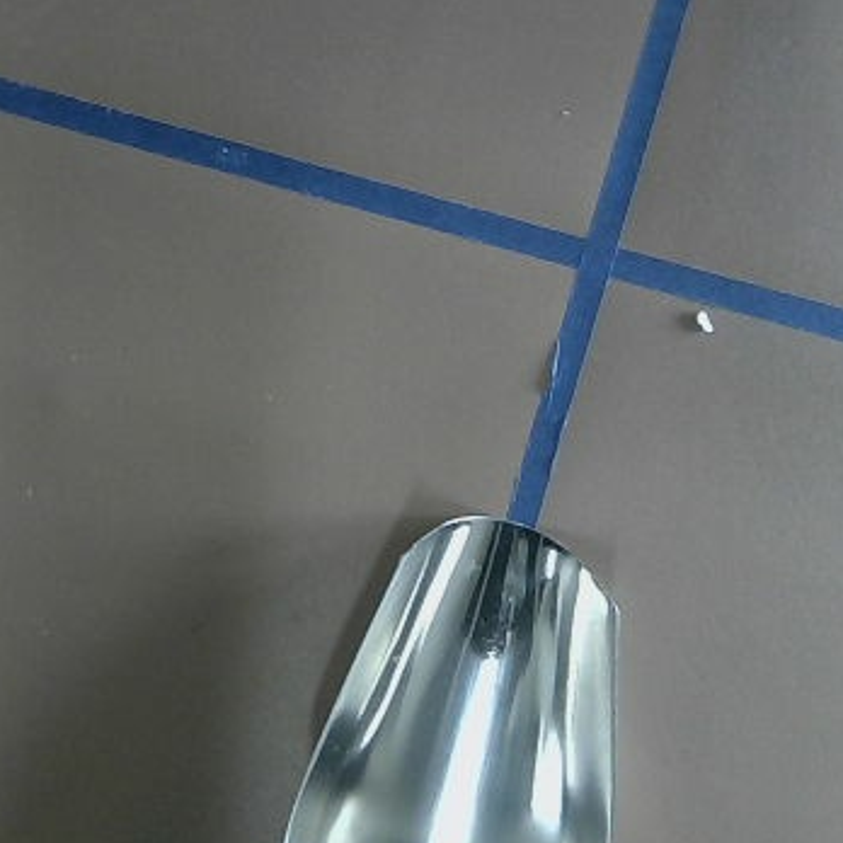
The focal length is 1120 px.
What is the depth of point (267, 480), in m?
0.36
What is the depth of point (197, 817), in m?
0.37
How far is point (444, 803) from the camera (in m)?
0.34
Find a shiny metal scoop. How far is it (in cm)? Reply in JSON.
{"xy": [449, 815], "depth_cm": 34.4}
